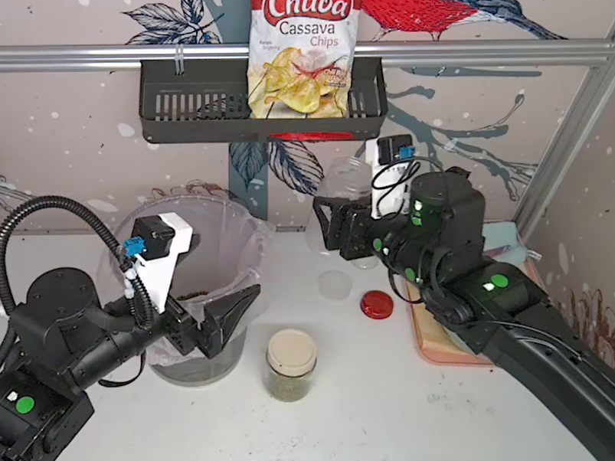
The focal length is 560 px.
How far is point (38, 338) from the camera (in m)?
0.44
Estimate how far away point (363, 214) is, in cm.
64.3
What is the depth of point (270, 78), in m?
0.92
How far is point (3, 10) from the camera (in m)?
0.92
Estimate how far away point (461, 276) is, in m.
0.55
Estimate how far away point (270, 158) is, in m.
1.17
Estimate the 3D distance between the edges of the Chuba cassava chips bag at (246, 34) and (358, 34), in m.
0.18
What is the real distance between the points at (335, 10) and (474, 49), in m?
0.28
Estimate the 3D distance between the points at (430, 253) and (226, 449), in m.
0.51
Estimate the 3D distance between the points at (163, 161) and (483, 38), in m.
0.63
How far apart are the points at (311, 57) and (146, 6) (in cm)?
29.1
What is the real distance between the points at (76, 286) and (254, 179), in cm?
78.8
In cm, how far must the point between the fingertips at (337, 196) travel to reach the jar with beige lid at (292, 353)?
28.7
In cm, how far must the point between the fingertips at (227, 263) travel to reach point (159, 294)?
10.8
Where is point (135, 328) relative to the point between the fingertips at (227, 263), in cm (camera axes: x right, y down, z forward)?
-8.9, 6.5, -7.4
